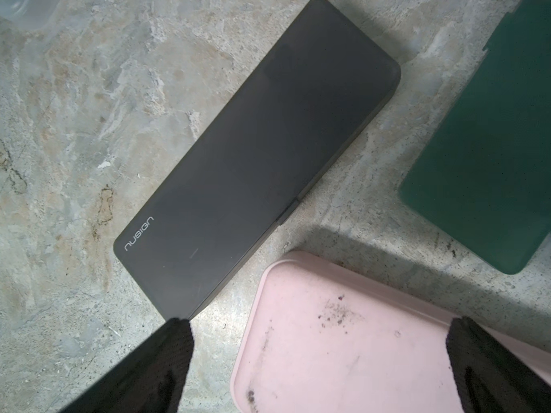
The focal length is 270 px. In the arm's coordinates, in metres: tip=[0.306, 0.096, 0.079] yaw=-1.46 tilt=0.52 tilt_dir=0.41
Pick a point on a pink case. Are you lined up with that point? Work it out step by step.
Pink case: pixel (344, 353)
Where the gripper would land: (327, 284)
Error right in the picture ~ 0.009 m
Error up in the picture ~ -0.032 m
Picture right, in the arm's axes = (cos(yaw), sin(yaw)) = (cos(-1.46), sin(-1.46)) = (0.111, -0.994)
Picture up, in the arm's axes = (-sin(yaw), cos(yaw)) = (0.994, 0.111)
Move = error right * picture right + error up * picture up = 0.009 * (0.111, -0.994) + (-0.032) * (0.994, 0.111) = (-0.031, -0.012) m
Goal = tip + move = (0.306, 0.096) + (-0.031, -0.012) = (0.275, 0.084) m
Length of the move = sqrt((-0.031)**2 + (-0.012)**2) = 0.033 m
Lined up (within 0.02 m)? 0.033 >= 0.02, so no
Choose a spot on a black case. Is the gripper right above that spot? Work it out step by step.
Black case: pixel (322, 82)
Where the gripper would land: (327, 284)
Error right in the picture ~ -0.004 m
Error up in the picture ~ 0.105 m
Picture right, in the arm's axes = (cos(yaw), sin(yaw)) = (cos(-1.46), sin(-1.46)) = (0.111, -0.994)
Picture up, in the arm's axes = (-sin(yaw), cos(yaw)) = (0.994, 0.111)
Move = error right * picture right + error up * picture up = -0.004 * (0.111, -0.994) + 0.105 * (0.994, 0.111) = (0.104, 0.016) m
Goal = tip + move = (0.306, 0.096) + (0.104, 0.016) = (0.410, 0.112) m
Length of the move = sqrt(0.104**2 + 0.016**2) = 0.105 m
Lined up (within 0.02 m)? 0.105 >= 0.02, so no
